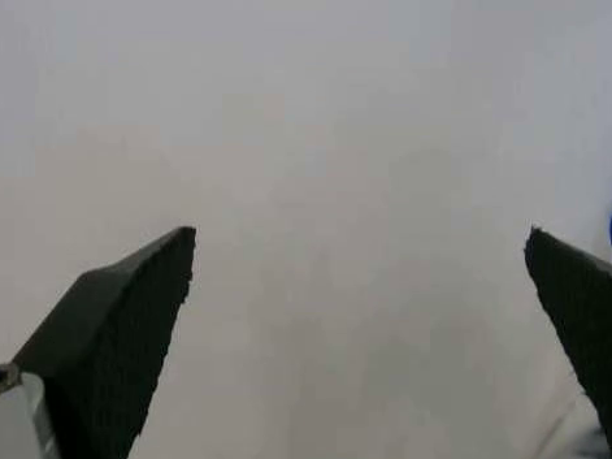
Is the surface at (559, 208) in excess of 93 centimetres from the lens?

no

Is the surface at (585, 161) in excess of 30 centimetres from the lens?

yes

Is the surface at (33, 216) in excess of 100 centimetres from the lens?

no

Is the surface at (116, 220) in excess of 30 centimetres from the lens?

yes

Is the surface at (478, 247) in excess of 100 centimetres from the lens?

no

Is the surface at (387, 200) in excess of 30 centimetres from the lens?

yes

